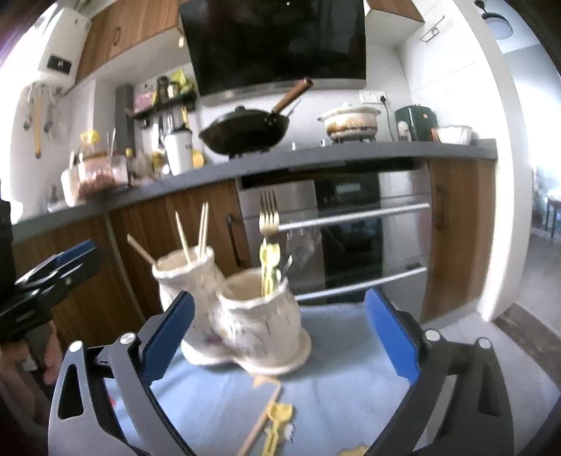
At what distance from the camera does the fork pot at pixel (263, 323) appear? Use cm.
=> The camera sees the fork pot at pixel (263, 323) at a depth of 20.0 cm.
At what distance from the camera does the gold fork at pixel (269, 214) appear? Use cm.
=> The camera sees the gold fork at pixel (269, 214) at a depth of 29.1 cm.
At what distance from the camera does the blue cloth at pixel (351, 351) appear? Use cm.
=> The camera sees the blue cloth at pixel (351, 351) at a depth of 24.2 cm.
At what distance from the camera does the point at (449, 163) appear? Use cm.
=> The camera sees the point at (449, 163) at a depth of 54.2 cm.
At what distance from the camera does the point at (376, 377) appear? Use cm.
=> The camera sees the point at (376, 377) at a depth of 19.0 cm.
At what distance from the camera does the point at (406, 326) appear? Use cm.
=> The camera sees the point at (406, 326) at a depth of 7.4 cm.
